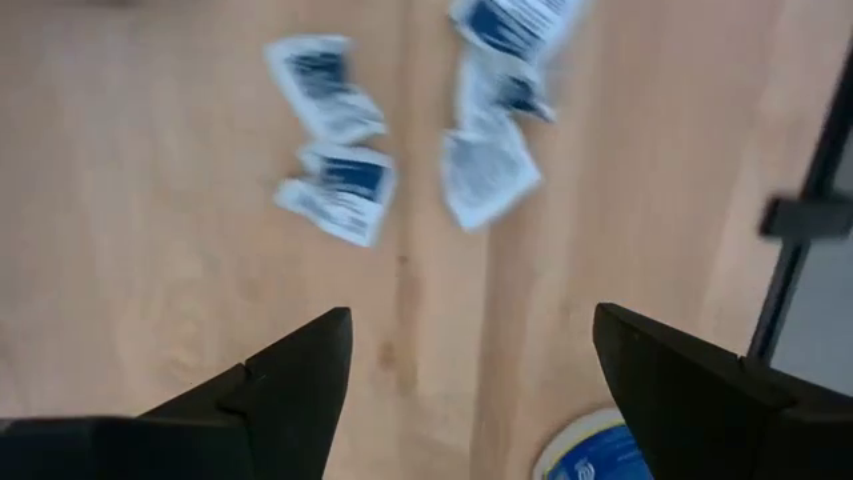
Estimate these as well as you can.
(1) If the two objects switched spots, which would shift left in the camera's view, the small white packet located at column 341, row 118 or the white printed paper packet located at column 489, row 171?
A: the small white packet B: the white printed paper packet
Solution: B: the white printed paper packet
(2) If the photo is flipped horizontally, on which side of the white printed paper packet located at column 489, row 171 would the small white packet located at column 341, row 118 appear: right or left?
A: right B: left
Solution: A: right
